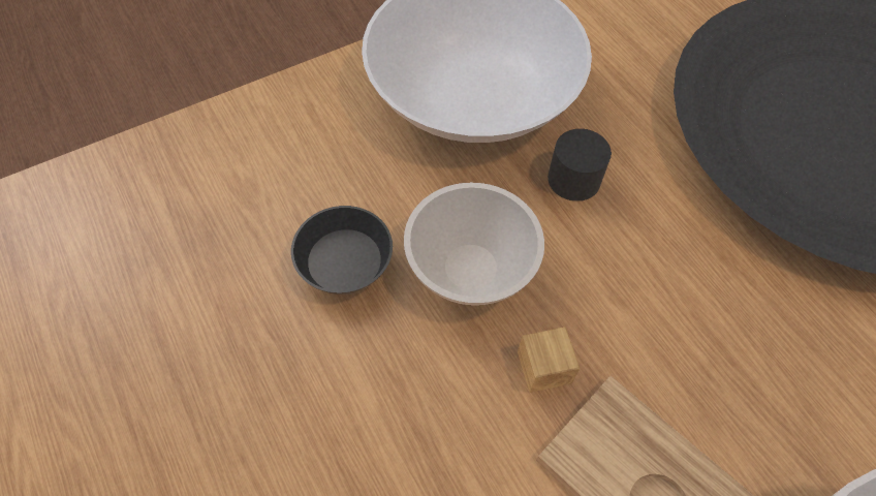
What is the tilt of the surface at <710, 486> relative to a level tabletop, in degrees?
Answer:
0 deg
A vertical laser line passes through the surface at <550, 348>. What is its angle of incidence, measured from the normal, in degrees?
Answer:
0 deg
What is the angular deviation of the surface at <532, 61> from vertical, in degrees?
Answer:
53 deg
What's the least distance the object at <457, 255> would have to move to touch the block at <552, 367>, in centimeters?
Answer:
2 cm
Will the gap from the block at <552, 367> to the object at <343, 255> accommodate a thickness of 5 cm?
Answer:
Yes
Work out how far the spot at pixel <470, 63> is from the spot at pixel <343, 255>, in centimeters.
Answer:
19 cm
